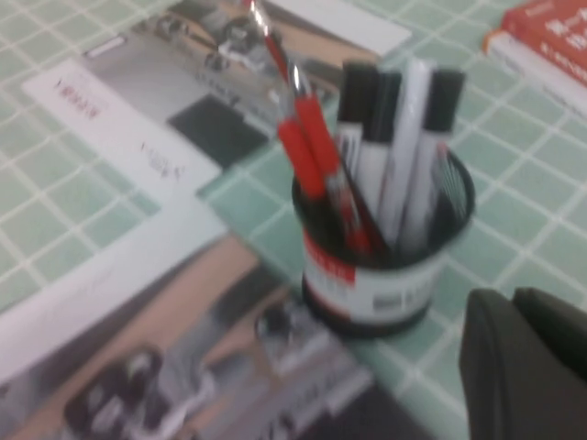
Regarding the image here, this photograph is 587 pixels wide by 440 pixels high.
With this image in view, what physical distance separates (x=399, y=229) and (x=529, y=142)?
0.221 meters

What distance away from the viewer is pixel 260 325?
344mm

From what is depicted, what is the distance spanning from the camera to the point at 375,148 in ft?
0.927

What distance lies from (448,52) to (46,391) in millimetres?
450

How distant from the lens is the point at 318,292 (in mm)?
331

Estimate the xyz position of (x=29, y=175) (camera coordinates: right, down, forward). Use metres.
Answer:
(-0.206, -0.041, 0.449)

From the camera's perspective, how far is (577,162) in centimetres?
44.1

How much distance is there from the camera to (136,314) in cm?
35.5

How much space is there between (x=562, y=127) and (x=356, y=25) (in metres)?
0.224

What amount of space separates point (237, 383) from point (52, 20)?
46.9 cm

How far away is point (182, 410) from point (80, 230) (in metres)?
0.168

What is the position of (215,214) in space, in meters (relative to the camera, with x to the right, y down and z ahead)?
(-0.052, -0.008, 0.411)

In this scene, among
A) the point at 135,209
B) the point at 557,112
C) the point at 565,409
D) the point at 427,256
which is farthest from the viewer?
the point at 557,112

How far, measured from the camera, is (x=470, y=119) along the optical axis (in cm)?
47.8

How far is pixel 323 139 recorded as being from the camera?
26.6 centimetres

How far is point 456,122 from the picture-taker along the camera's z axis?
1.565 feet

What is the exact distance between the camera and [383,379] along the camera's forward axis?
333 millimetres

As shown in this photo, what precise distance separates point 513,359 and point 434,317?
0.927 ft

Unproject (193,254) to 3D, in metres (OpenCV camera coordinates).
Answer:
(-0.065, 0.020, 0.386)

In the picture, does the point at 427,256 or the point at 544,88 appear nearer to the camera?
the point at 427,256

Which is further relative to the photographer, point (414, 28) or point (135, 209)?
point (414, 28)

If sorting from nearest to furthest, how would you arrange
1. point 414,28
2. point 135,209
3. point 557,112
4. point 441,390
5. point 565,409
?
point 565,409
point 441,390
point 135,209
point 557,112
point 414,28

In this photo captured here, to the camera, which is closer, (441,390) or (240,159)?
(441,390)
